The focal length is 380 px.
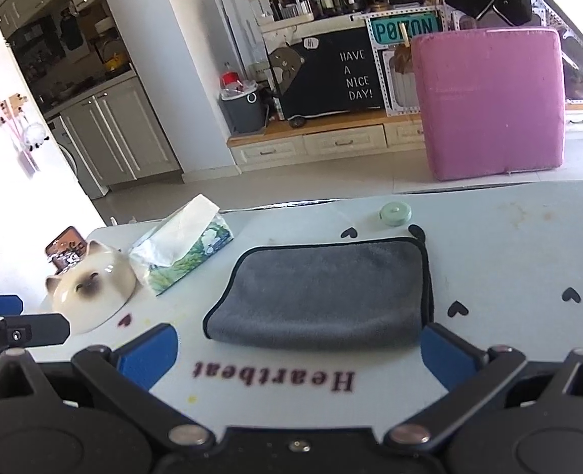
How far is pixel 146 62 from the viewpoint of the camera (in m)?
2.038

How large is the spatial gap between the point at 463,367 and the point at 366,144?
2.129 meters

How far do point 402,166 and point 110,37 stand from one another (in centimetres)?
205.9

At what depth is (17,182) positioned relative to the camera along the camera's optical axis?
1.048 m

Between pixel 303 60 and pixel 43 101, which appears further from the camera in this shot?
pixel 43 101

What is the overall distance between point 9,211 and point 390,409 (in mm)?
1276

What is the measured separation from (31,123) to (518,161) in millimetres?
2158

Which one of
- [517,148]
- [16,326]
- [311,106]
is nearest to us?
[16,326]

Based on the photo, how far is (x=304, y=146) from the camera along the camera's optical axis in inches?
87.36

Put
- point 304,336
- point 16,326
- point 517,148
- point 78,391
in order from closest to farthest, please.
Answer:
point 78,391 → point 16,326 → point 304,336 → point 517,148

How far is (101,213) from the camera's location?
2.734 metres

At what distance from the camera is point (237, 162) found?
7.940ft

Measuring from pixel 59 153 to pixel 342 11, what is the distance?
1.530 metres

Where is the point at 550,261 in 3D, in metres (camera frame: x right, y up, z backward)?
(0.352, -0.035, -0.427)

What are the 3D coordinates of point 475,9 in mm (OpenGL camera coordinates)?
(861, 1074, -1391)

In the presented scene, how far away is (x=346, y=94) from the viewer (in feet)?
6.583

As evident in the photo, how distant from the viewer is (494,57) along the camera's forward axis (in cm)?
138.6

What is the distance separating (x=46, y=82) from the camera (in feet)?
8.909

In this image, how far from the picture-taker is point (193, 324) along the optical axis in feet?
1.787

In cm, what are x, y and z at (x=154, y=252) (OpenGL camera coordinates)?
(-22.7, -2.6, -59.8)

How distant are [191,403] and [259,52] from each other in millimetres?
2370

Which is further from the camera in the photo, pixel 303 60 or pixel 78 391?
pixel 303 60

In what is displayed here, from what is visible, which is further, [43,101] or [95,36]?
[43,101]
